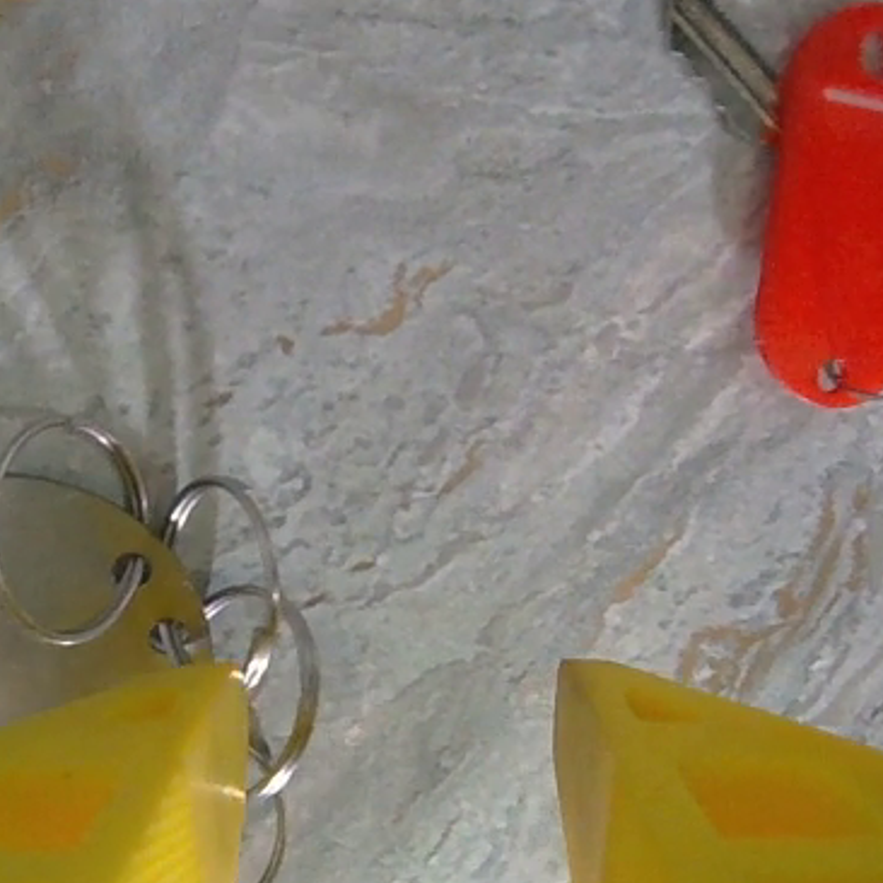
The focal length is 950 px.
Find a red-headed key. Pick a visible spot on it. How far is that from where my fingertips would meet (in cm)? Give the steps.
Where the fingertips would meet: at (399, 717), depth ~ 9.3 cm
Red-headed key: at (864, 83), depth ~ 11.2 cm
Forward = object depth - fingertip depth = 11.2 - 9.3 = 1.9 cm
Right of the fingertips ~ 5.6 cm
Down from the fingertips ~ -6.8 cm
Distance = sqrt(forward**2 + right**2 + down**2) = sqrt(1.9**2 + 5.6**2 + (-6.8)**2) = 9.0 cm
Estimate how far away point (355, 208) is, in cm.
10.7
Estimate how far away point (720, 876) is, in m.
0.056
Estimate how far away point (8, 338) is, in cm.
10.1
